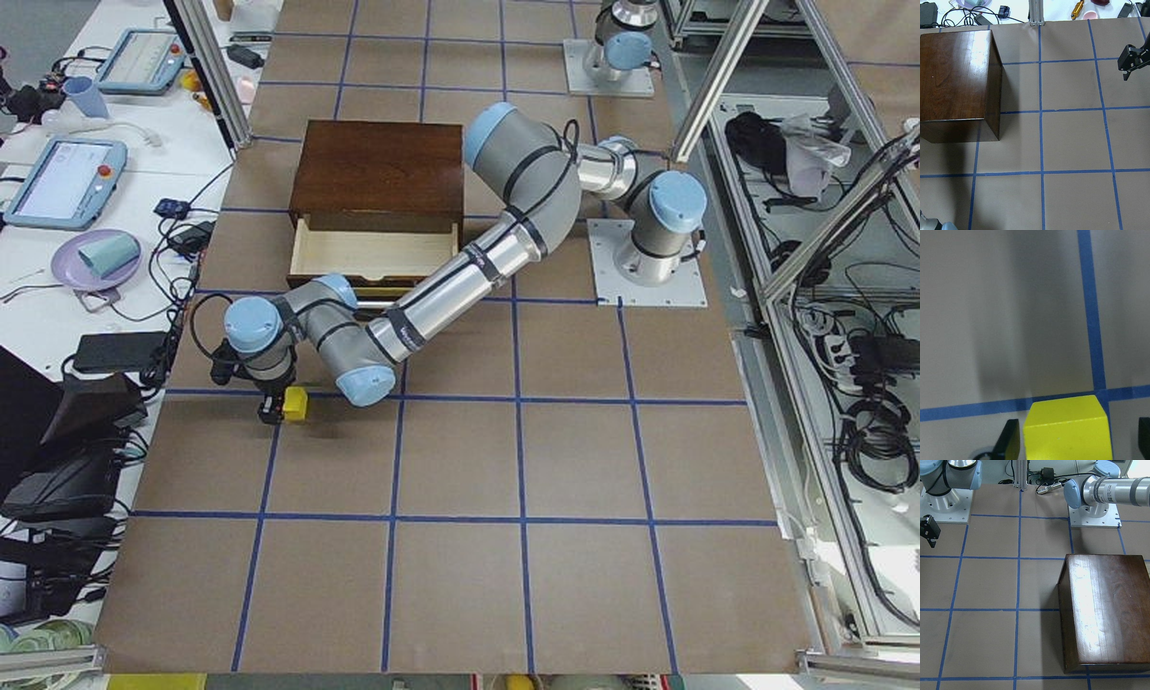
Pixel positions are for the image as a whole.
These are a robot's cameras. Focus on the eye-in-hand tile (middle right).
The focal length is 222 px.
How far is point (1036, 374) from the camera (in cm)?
17.6
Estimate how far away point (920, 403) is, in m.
0.18
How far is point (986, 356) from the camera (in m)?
0.17
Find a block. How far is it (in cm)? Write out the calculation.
Position in the image: (1066, 428)
Edges: (1023, 434), (1109, 426)
Apparent span = √((1109 - 1023)² + (434 - 426)²) = 86 px
Real span ≈ 4.9 cm
Distance = focal length · real span / apparent span = 222 · 4.9 / 86 = 12.6 cm
